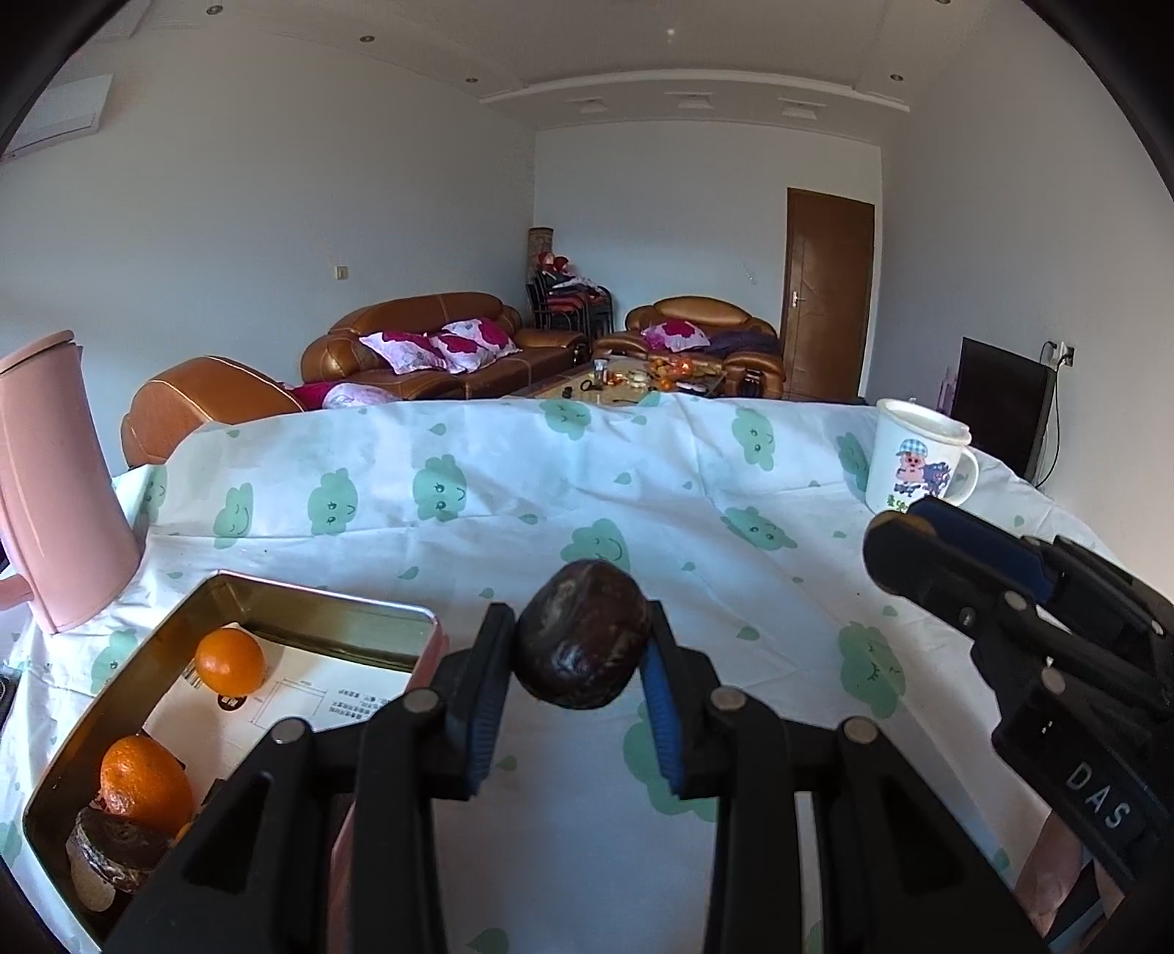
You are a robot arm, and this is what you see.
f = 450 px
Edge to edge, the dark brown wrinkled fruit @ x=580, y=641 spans 1.2 inches.
